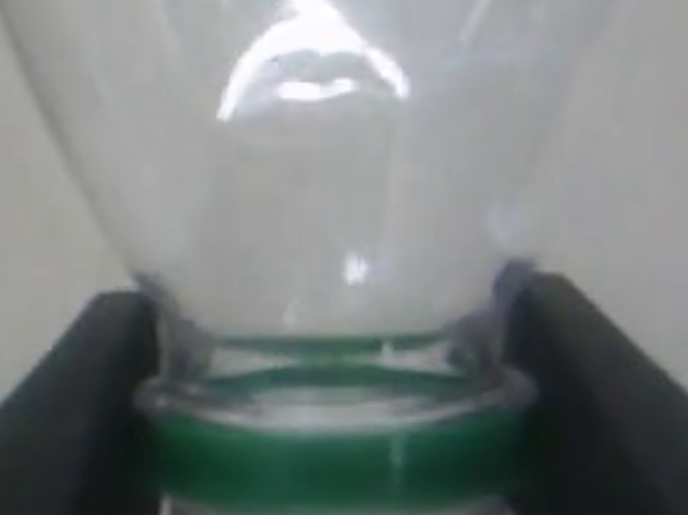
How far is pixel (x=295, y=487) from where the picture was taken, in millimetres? 100 millimetres
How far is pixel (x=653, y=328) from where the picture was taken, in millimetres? 287 millimetres
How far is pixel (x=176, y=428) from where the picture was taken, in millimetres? 107 millimetres
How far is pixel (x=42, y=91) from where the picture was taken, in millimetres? 335 millimetres
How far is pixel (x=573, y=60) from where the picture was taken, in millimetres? 285 millimetres
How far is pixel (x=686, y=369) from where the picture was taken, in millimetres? 285 millimetres
